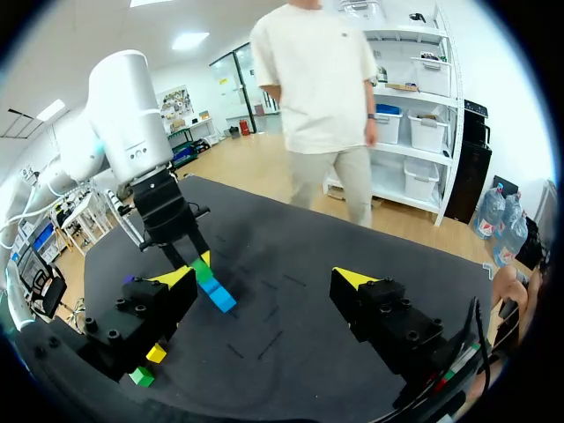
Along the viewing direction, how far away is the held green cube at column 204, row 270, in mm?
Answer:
312 mm
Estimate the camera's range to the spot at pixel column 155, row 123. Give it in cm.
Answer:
19.0 cm
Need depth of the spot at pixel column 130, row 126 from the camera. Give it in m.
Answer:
0.163 m
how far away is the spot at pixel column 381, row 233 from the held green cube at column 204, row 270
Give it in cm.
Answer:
35.8 cm
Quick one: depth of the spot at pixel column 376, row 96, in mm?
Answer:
1195 mm
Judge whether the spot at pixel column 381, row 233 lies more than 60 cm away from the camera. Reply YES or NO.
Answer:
NO
